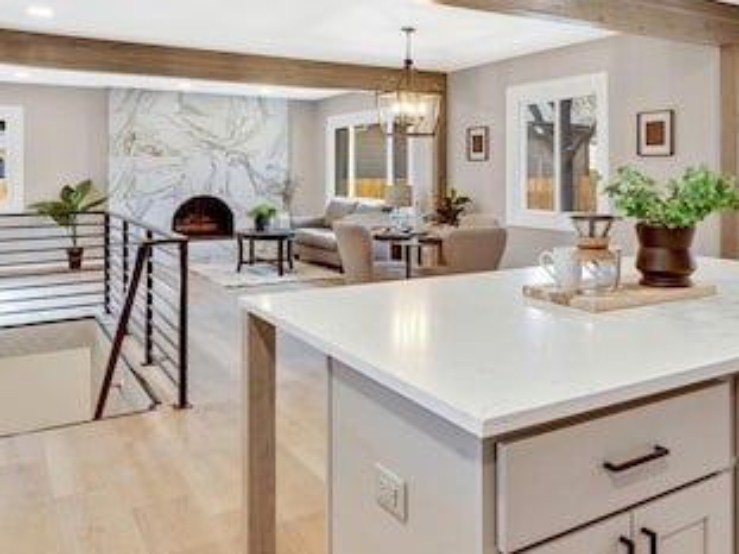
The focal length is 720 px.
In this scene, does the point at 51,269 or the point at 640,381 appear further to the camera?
the point at 51,269

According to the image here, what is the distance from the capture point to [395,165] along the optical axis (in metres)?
9.27

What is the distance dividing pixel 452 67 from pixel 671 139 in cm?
307

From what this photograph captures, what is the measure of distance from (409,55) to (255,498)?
5159 mm

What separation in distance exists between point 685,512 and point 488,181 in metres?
6.14

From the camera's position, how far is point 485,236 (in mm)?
5956

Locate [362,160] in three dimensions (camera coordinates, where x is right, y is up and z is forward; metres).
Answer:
(-0.06, 1.66, 10.15)

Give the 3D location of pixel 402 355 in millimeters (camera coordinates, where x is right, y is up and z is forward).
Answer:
(74, -150, 1462)

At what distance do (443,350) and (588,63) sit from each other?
5108 mm

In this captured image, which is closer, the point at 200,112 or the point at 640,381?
the point at 640,381

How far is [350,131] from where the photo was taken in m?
10.3

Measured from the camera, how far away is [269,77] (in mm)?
7246

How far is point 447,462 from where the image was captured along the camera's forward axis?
4.14ft

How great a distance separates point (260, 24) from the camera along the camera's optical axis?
5630mm

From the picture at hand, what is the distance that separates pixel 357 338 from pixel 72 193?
8834 millimetres

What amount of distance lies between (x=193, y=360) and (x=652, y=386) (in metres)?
4.00

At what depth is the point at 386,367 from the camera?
4.55 feet

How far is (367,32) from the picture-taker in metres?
5.75

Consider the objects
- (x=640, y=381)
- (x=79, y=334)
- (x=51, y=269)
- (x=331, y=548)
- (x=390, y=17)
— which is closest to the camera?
(x=640, y=381)

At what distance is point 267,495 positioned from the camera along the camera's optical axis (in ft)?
7.14

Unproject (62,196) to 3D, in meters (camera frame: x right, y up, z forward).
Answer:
(-3.73, 1.06, 9.58)

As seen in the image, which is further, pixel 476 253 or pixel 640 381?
pixel 476 253

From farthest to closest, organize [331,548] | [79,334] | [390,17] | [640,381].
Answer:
[79,334]
[390,17]
[331,548]
[640,381]
